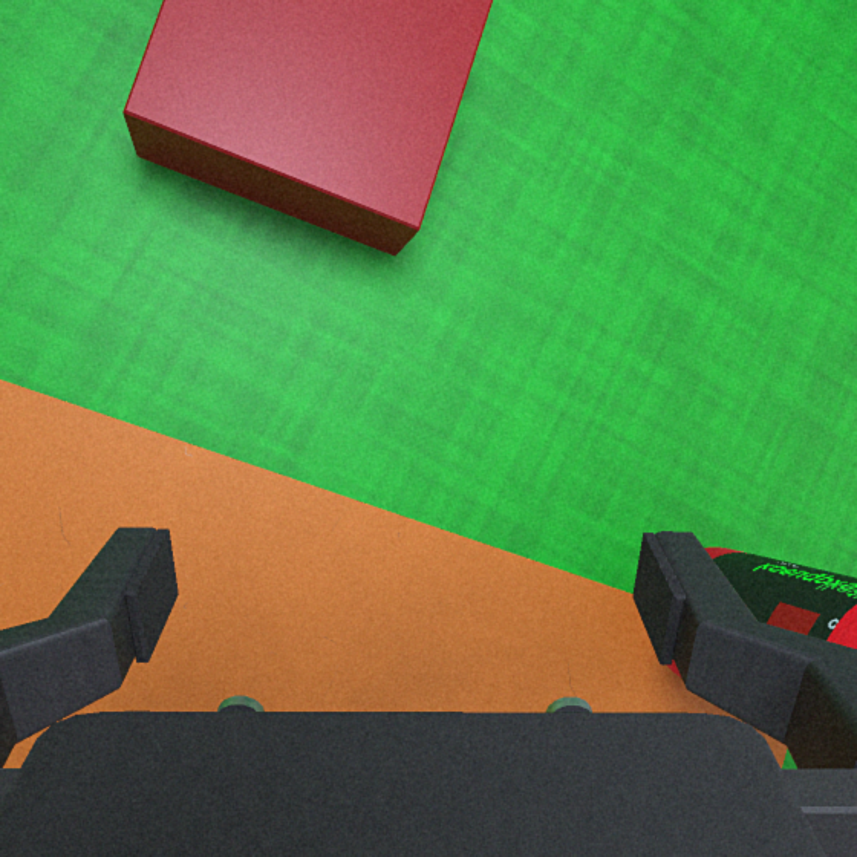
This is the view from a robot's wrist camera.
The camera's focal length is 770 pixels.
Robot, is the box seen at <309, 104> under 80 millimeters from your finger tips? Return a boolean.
False
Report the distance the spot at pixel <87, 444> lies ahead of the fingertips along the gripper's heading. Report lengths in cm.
11.7 centimeters.
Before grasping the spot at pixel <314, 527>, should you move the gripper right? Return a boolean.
False
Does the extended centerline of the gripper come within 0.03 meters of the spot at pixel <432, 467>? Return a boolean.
False
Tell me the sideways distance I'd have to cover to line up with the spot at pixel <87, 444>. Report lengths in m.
0.106 meters left.
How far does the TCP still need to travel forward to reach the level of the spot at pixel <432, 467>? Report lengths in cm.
13.9 centimeters.
